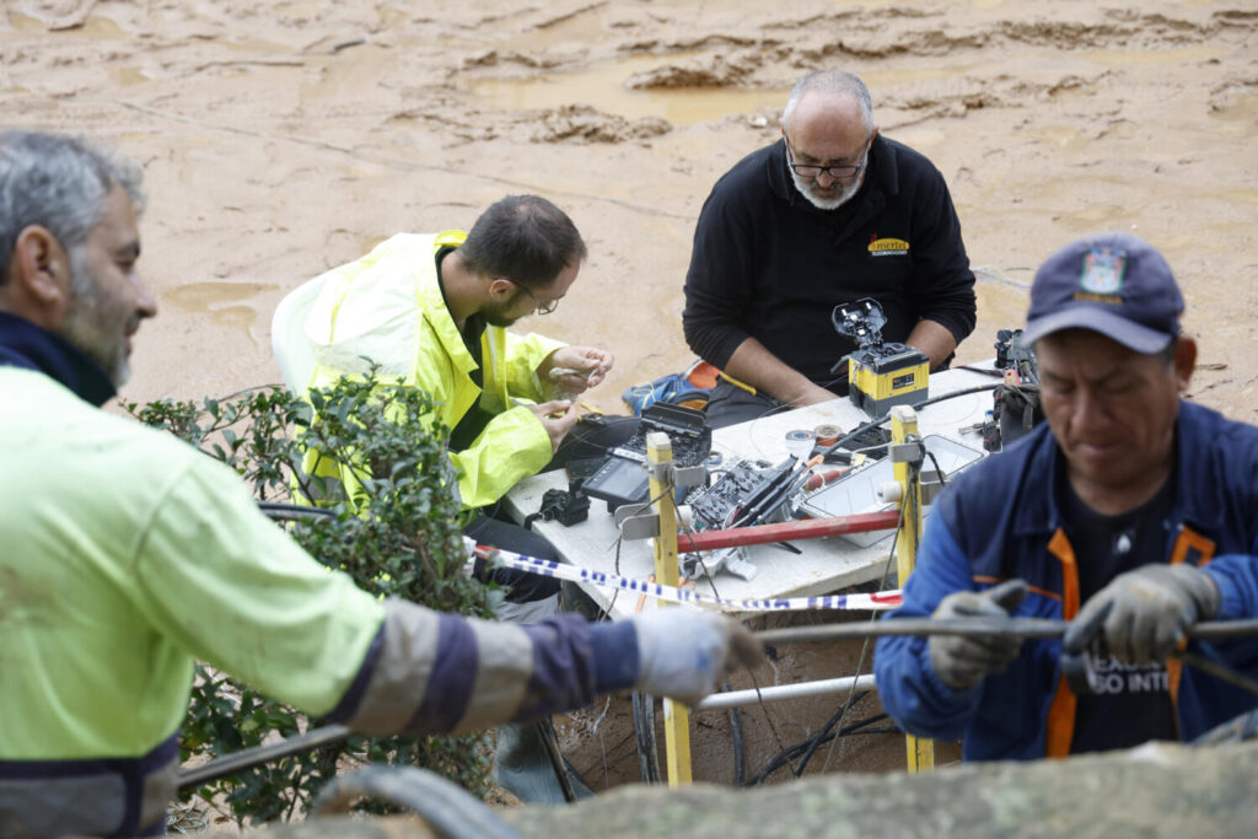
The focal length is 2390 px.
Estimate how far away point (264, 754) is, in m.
4.152
